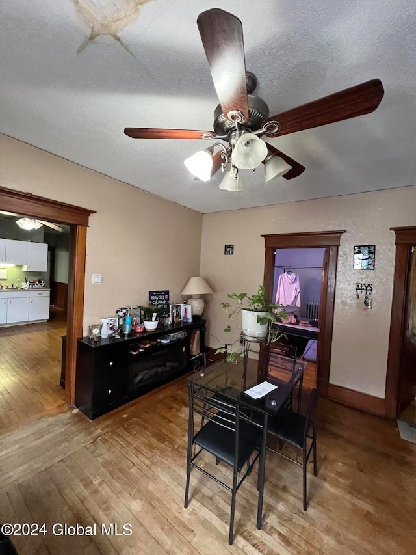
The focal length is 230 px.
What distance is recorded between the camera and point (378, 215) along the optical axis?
2.55 metres

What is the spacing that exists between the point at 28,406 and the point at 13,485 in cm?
97

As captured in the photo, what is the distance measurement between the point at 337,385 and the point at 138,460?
7.72 feet

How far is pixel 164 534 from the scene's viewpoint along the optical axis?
51.5 inches

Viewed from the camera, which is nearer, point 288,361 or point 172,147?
point 172,147

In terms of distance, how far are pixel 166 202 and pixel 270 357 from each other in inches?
96.2

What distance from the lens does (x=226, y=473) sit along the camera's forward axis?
173cm

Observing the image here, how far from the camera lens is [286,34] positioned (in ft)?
3.08

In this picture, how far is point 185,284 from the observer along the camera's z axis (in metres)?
3.70

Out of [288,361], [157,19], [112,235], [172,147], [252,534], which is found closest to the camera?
[157,19]

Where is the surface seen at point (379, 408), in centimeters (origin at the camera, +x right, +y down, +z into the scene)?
(192, 146, 254)

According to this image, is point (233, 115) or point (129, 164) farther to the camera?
point (129, 164)

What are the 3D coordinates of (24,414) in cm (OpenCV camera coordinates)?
(-181, 135, 225)

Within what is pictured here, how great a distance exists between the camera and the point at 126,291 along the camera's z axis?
286cm

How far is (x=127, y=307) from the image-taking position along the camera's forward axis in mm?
2863

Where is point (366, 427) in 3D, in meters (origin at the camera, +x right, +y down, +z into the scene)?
(1.64, 1.54, 2.36)

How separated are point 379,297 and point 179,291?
259 cm

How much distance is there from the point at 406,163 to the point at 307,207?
112cm

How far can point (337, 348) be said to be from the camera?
110 inches

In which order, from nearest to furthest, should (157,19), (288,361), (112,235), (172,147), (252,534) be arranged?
(157,19)
(252,534)
(172,147)
(288,361)
(112,235)

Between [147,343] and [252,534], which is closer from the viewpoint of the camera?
[252,534]

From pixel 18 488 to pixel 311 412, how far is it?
2.02 metres

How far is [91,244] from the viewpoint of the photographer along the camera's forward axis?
2479mm
